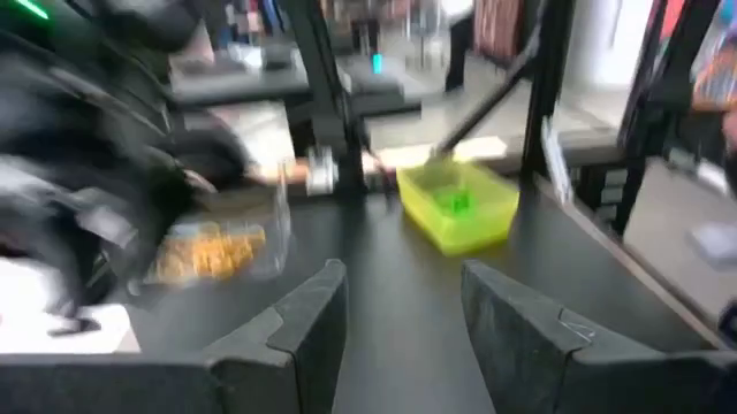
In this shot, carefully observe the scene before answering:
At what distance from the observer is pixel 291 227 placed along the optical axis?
625 mm

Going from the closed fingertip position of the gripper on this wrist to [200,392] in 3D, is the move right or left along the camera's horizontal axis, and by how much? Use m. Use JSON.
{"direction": "left", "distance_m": 0.027}

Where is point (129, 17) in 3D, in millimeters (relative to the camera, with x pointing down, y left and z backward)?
(-141, 176, -269)

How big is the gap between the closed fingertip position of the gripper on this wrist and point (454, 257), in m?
0.435

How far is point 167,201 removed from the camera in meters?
0.250

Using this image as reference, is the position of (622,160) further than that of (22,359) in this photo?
Yes

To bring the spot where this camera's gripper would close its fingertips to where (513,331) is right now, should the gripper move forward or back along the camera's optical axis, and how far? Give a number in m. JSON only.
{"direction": "back", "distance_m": 0.035}

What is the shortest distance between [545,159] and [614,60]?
3680mm

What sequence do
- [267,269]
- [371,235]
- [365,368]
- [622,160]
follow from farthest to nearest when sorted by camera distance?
[622,160] → [371,235] → [267,269] → [365,368]

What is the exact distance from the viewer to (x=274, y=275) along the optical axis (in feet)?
1.713

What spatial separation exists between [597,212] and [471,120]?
0.356 meters

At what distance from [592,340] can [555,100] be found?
0.701 meters

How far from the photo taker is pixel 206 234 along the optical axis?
24.35 inches

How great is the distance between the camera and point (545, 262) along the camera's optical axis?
1.654ft

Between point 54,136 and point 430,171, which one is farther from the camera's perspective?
point 430,171

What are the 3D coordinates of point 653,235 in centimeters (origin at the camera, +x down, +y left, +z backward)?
(12.2, -141.6, -185.6)

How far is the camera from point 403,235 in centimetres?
58.2

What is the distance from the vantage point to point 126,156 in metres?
0.230

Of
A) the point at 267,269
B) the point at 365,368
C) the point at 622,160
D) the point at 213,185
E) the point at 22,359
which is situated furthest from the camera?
the point at 622,160

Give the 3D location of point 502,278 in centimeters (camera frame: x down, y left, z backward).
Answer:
(1.7, -3.2, -9.1)

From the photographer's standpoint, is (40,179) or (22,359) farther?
(40,179)

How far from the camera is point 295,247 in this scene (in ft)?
1.890

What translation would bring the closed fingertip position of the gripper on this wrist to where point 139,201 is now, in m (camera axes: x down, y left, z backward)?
(-0.025, 0.155, -0.122)

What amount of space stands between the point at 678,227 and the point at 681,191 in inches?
18.15

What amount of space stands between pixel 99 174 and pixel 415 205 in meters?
0.436

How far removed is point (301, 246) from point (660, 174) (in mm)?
2733

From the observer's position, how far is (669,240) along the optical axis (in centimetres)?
180.7
